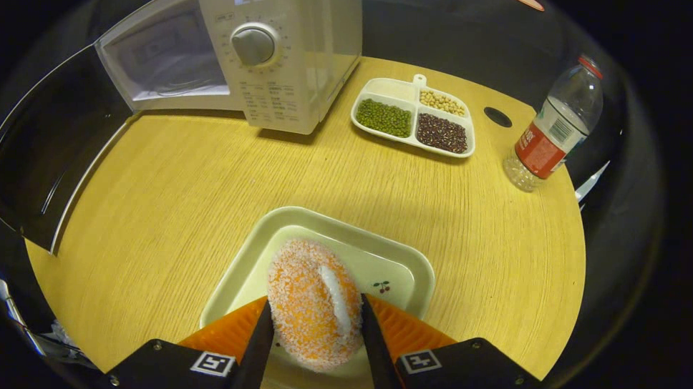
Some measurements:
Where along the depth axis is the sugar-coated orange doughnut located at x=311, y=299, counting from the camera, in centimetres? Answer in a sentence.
The sugar-coated orange doughnut located at x=311, y=299 has a depth from the camera of 12 cm.
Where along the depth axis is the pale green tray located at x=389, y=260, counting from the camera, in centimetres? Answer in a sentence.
The pale green tray located at x=389, y=260 has a depth from the camera of 18 cm.
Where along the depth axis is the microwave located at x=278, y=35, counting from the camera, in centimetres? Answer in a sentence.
The microwave located at x=278, y=35 has a depth from the camera of 13 cm.
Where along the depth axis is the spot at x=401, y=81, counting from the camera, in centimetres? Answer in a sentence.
The spot at x=401, y=81 has a depth from the camera of 32 cm.
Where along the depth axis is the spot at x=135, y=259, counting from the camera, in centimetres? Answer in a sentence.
The spot at x=135, y=259 has a depth from the camera of 16 cm.
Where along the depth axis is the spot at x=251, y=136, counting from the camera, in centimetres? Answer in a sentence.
The spot at x=251, y=136 has a depth from the camera of 26 cm.
